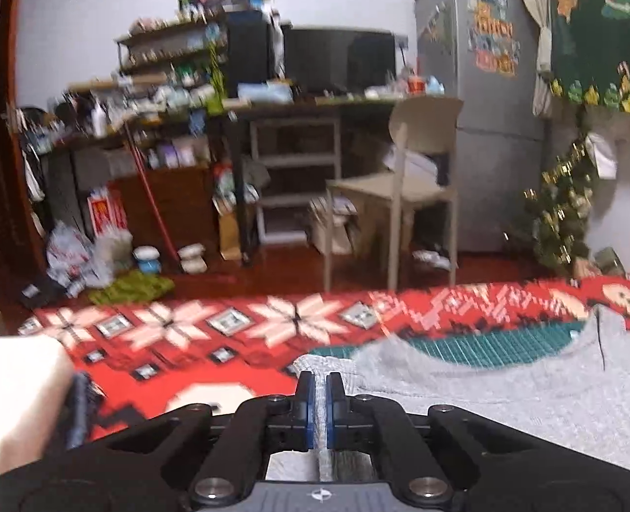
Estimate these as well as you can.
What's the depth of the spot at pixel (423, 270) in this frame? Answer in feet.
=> roughly 5.2 feet
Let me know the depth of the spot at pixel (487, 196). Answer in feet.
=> roughly 5.2 feet
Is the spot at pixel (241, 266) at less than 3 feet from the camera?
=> no
